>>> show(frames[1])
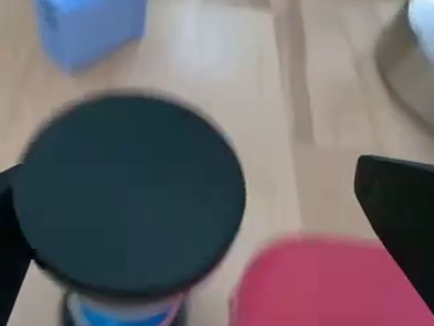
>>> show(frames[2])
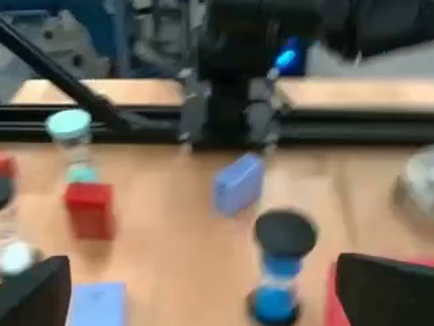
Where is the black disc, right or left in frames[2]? Right
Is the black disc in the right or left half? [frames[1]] Left
